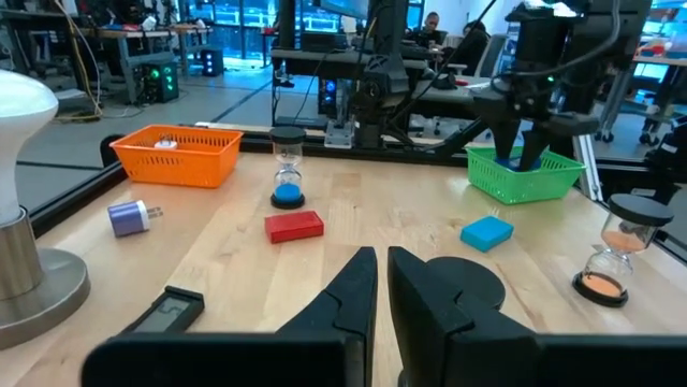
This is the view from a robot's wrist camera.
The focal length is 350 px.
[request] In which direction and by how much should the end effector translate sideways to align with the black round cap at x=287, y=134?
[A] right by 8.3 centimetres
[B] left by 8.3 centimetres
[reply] [B] left by 8.3 centimetres
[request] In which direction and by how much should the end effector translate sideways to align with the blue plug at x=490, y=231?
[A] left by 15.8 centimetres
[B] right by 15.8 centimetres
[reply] [B] right by 15.8 centimetres
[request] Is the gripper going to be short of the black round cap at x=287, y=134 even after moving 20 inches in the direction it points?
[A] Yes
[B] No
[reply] [B] No
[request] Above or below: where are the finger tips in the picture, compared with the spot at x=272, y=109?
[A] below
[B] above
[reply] [A] below
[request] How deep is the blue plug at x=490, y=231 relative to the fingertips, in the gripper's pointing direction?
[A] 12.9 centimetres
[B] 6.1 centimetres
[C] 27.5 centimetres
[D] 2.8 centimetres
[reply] [C] 27.5 centimetres
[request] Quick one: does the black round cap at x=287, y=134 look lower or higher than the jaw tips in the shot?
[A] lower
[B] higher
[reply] [B] higher
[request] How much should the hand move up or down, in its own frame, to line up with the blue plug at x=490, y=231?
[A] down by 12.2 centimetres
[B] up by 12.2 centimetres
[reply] [A] down by 12.2 centimetres
